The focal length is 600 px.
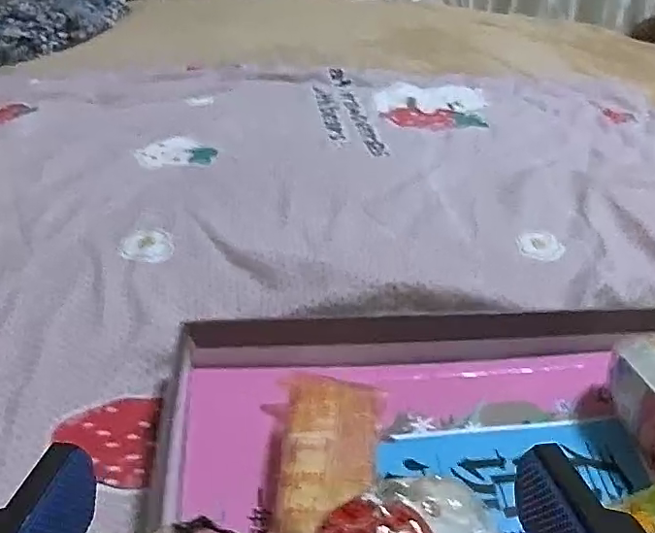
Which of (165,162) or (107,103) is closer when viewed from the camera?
(165,162)

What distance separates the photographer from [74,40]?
96.0cm

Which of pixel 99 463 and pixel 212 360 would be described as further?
pixel 212 360

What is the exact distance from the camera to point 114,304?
0.340 m

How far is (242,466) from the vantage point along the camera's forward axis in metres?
0.259

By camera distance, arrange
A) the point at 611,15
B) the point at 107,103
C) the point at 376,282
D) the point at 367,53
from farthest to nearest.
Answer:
the point at 611,15, the point at 367,53, the point at 107,103, the point at 376,282

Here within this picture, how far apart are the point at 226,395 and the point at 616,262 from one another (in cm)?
28.9

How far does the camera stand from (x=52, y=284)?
34.9 centimetres

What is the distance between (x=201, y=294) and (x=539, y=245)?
23.9 centimetres

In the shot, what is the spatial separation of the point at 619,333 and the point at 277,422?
0.208 metres

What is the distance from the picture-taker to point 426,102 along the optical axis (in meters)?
0.657

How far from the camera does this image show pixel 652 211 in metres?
0.471

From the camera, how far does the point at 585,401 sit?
301 mm

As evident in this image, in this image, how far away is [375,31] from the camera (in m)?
1.056

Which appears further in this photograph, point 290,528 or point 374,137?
point 374,137

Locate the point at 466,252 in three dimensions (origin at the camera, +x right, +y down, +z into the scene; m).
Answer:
(0.094, -0.009, 0.398)

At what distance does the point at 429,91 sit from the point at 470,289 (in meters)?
0.406

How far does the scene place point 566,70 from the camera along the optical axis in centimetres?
93.1

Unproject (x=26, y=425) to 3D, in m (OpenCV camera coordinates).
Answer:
(-0.148, 0.078, 0.262)

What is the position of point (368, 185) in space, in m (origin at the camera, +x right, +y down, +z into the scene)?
(0.032, -0.064, 0.475)

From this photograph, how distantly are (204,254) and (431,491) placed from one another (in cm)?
24.7

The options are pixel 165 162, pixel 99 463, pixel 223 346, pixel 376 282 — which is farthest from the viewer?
pixel 165 162

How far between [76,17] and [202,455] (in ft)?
3.160
